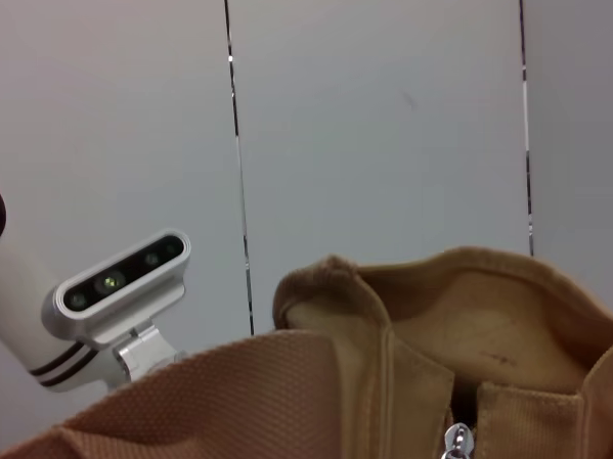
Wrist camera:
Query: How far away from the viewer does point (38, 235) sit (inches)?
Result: Close to 30.1 in.
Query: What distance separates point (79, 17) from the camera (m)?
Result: Around 0.755 m.
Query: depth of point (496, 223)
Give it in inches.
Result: Point (496, 223) sits about 33.6 in away.
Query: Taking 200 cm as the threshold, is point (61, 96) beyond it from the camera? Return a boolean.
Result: false
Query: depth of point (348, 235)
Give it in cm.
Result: The camera is 82.4 cm from point (348, 235).
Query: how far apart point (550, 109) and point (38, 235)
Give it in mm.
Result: Looks like 655 mm.
